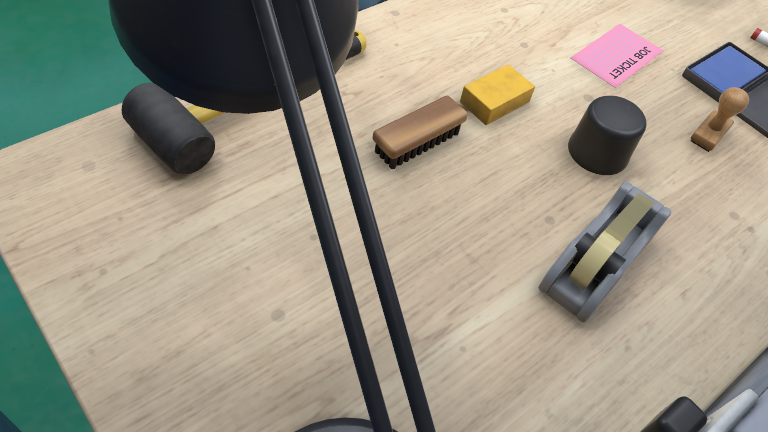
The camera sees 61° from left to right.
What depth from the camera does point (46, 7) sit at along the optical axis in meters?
2.204

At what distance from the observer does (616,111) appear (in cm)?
74.4

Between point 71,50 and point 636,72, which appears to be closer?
point 636,72

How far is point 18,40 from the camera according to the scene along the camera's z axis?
209.3 centimetres

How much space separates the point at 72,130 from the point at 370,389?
0.598 m

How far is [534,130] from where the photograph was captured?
806 mm

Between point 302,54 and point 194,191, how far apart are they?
1.317ft

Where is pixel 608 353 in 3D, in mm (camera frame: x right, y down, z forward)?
(218, 134, 631)

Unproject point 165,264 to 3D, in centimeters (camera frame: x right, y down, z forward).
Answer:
(-21.5, 4.8, 63.7)

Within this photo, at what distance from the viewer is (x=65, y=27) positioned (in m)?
2.154

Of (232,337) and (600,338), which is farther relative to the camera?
(600,338)

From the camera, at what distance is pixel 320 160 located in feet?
2.424

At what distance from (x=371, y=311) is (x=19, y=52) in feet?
6.340

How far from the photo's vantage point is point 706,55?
91.0 centimetres

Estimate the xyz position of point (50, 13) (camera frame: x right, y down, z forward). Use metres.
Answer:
(-1.124, -0.683, 2.188)

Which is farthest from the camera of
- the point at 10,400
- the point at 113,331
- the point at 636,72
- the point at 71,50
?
the point at 71,50

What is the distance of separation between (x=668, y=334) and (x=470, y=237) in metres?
0.220

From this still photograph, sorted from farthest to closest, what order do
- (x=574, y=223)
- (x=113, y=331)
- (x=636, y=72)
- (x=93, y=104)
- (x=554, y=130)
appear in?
(x=93, y=104) → (x=636, y=72) → (x=554, y=130) → (x=574, y=223) → (x=113, y=331)

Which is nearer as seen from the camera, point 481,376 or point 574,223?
point 481,376

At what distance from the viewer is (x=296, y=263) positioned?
2.146 ft

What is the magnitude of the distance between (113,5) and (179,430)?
36.1cm

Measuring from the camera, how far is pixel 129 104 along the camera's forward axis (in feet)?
2.273

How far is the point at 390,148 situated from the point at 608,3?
1.640 feet
